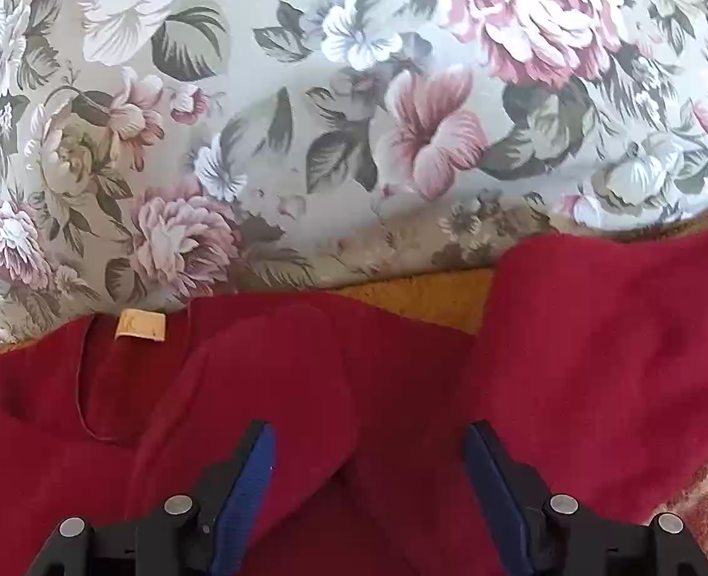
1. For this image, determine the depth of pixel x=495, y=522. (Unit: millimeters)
71 mm
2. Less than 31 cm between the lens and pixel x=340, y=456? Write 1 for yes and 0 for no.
1
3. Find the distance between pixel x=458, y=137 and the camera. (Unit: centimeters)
18.1 cm
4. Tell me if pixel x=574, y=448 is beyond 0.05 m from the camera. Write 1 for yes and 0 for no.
1
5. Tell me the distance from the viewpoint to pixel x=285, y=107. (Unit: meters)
0.179 m
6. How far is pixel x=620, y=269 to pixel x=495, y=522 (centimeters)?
14.3 cm
